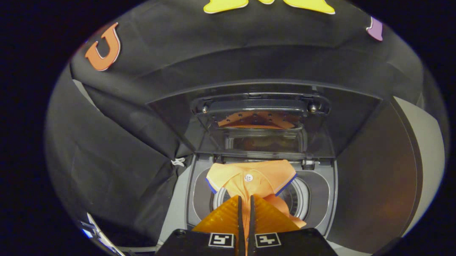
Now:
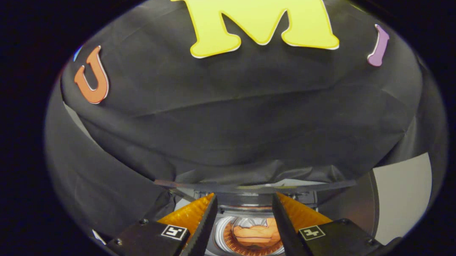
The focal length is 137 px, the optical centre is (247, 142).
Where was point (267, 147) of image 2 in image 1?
hidden
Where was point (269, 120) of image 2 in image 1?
[277, 73]
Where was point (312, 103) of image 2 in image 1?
[319, 59]
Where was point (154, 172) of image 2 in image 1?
[158, 140]
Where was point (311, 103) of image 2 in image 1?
[318, 58]
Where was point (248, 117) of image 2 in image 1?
[256, 68]
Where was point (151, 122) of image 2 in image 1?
[157, 79]
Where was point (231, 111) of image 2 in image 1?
[239, 61]
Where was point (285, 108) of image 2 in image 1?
[293, 61]
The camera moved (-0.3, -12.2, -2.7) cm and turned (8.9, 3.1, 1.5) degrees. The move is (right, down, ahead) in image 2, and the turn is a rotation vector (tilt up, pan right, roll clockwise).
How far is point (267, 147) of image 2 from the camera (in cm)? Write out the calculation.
In image 1: hidden, so can't triangulate
Depth by eye ≈ 68.6 cm
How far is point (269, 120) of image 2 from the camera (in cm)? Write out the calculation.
In image 1: (277, 73)
Lens distortion: too large to triangulate
Depth by eye ≈ 47.7 cm
